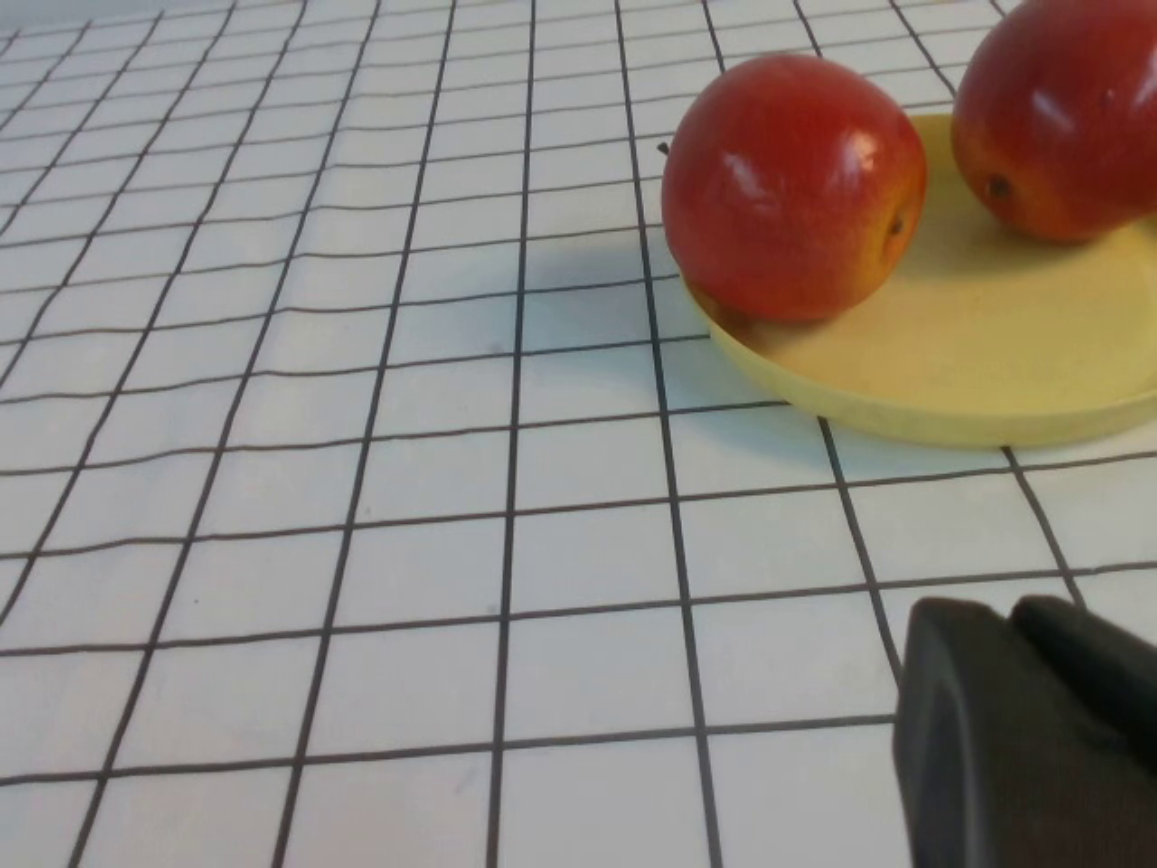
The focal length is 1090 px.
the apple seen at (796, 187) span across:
0.080 m
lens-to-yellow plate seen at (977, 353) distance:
0.347 m
